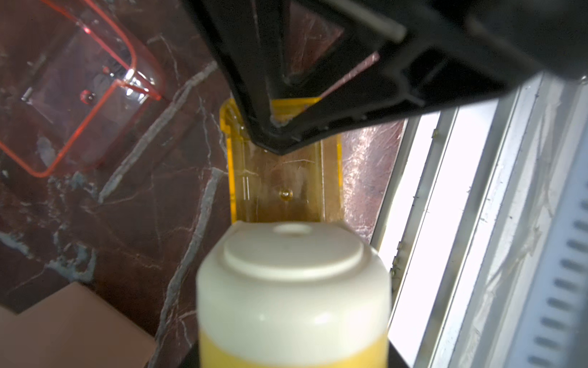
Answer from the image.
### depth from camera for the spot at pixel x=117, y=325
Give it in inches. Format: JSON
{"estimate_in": 4.5}

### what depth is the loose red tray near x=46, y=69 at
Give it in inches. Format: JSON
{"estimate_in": 4.5}

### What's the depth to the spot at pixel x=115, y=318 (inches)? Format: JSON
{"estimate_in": 4.6}

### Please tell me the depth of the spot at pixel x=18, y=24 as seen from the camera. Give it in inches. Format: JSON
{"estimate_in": 4.4}

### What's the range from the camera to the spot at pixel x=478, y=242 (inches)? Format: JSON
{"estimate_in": 5.4}

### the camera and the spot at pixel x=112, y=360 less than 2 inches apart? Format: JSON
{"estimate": false}

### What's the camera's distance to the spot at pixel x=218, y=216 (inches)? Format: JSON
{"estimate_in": 5.0}

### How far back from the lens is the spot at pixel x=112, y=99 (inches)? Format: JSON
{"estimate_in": 4.6}

